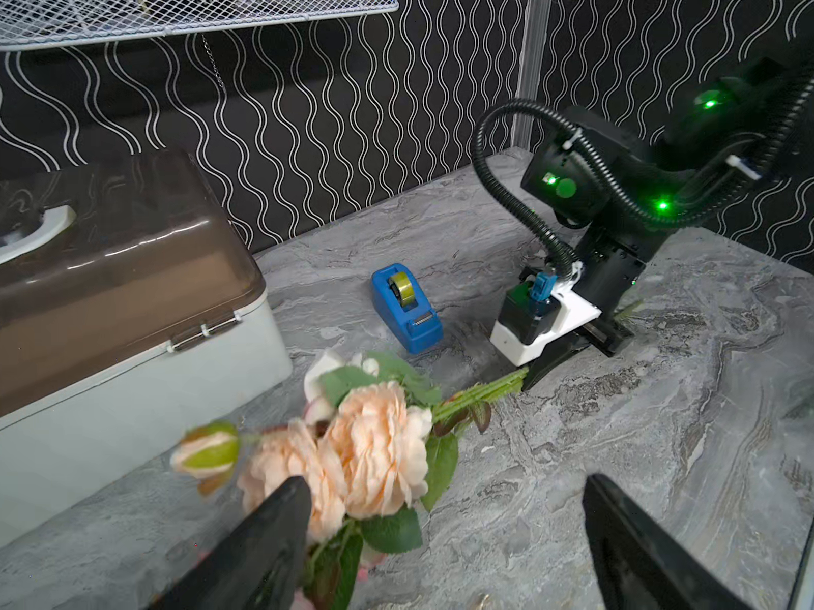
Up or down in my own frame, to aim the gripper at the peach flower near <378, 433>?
down
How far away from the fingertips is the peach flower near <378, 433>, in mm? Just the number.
111
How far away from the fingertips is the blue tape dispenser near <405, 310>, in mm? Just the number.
342
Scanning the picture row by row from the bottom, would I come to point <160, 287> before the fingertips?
no
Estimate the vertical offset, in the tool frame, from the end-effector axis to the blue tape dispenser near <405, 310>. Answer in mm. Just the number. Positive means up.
-129
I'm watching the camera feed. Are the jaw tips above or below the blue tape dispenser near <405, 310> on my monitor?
below
